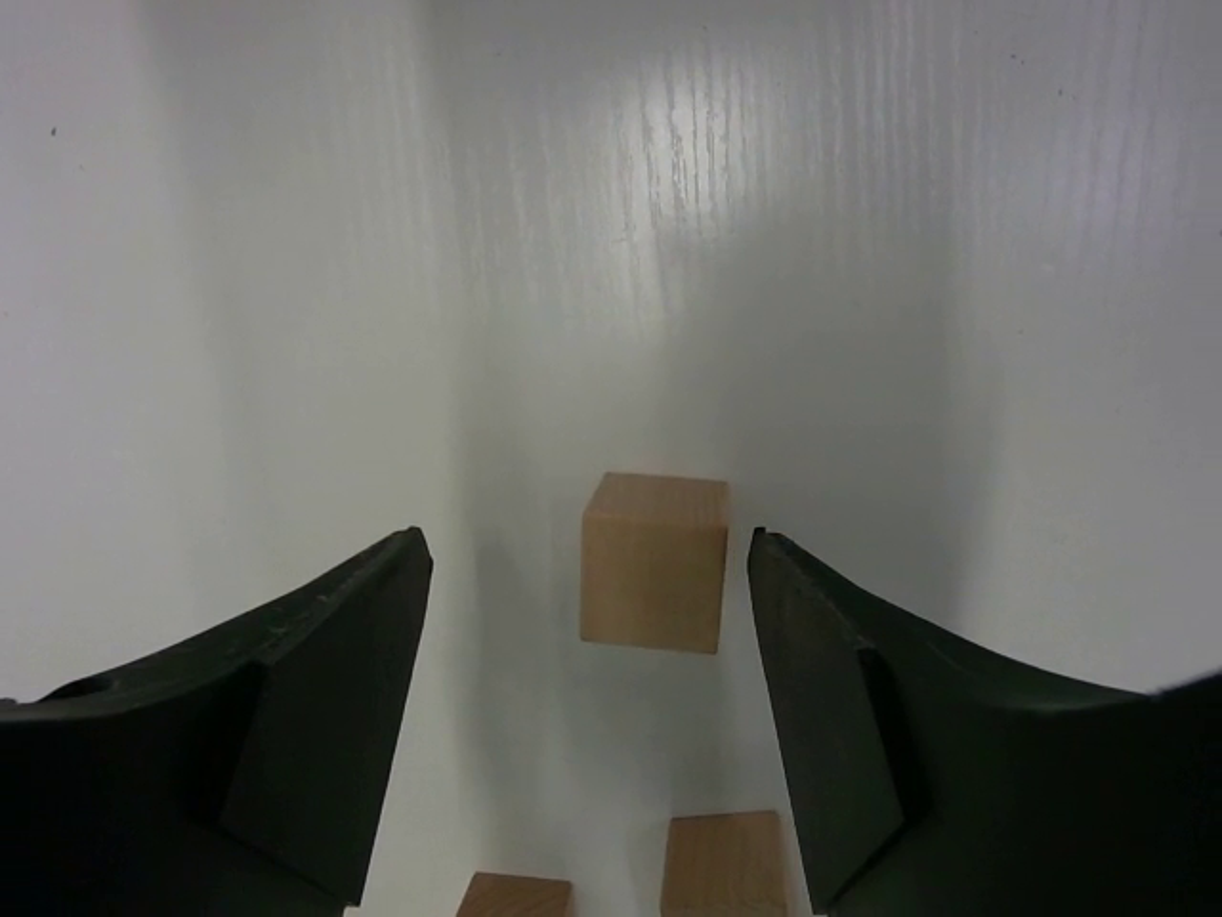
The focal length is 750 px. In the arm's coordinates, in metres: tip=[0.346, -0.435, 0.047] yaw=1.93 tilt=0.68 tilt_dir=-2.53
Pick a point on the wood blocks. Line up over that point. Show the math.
Wood blocks: pixel (655, 562)
Spot straight below the gripper: (589, 545)
Gap right in the image ≈ 0.014 m
Gap up in the image ≈ -0.003 m
Image right, in the arm's axes = (cos(yaw), sin(yaw)) = (cos(1.93), sin(1.93)) = (-0.352, 0.936)
Image up, in the arm's axes = (-sin(yaw), cos(yaw)) = (-0.936, -0.352)
Move = gap right · image right + gap up · image up = 0.014 · (-0.352, 0.936) + (-0.003) · (-0.936, -0.352) = (-0.002, 0.014) m
Goal = tip + move = (0.346, -0.435) + (-0.002, 0.014) = (0.344, -0.421) m
Length of the move = √((-0.002)² + 0.014²) = 0.014 m
Lined up before the move (within 0.02 m)? 0.014 < 0.02, so yes
